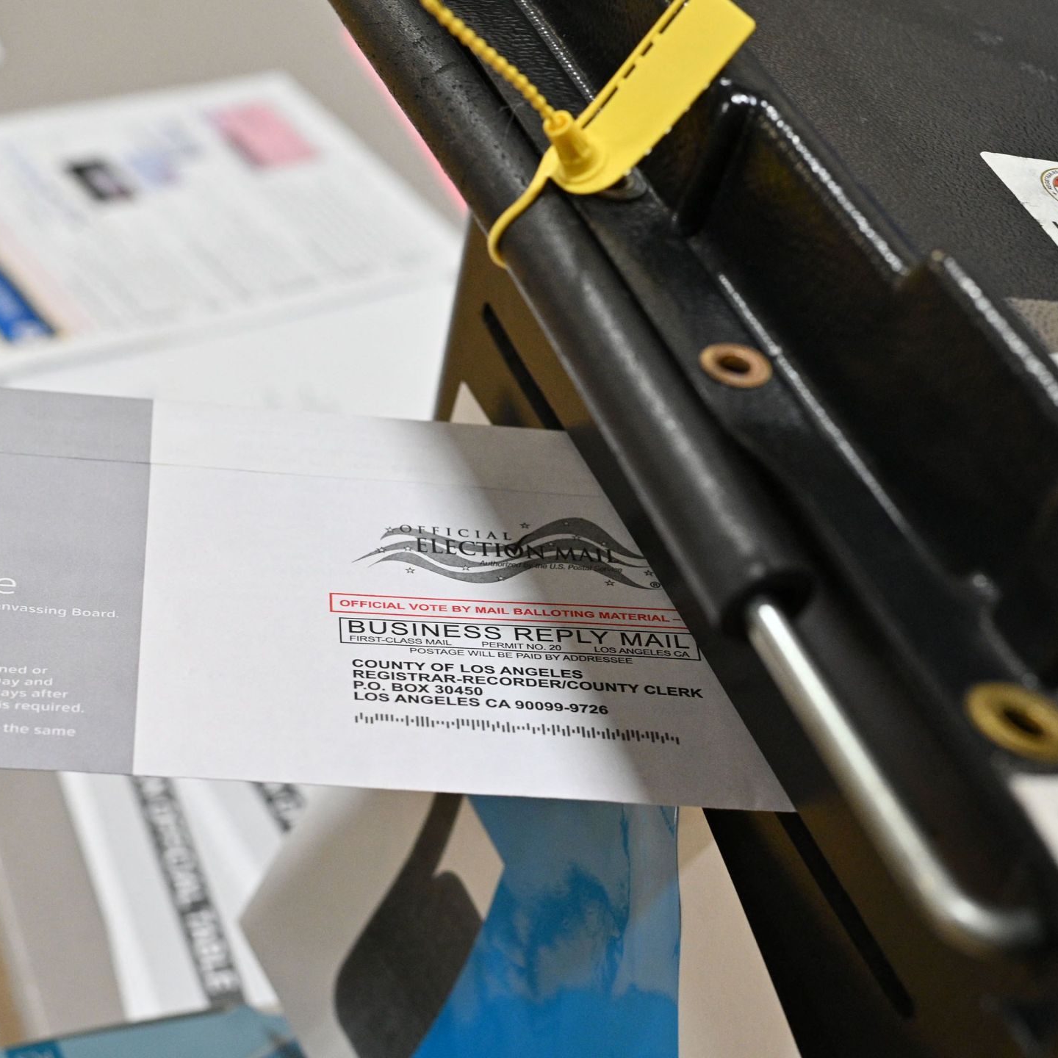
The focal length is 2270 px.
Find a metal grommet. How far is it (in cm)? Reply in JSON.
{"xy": [1026, 724], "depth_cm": 39.9}
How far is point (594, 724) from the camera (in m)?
0.514
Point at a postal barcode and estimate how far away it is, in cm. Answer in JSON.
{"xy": [519, 729], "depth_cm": 51.2}
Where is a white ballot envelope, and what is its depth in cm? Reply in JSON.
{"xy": [236, 607], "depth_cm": 51.9}
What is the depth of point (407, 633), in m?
0.525
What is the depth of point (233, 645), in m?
0.511
